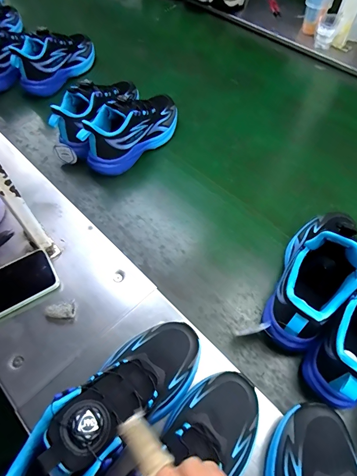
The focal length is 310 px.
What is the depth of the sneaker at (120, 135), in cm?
63.9
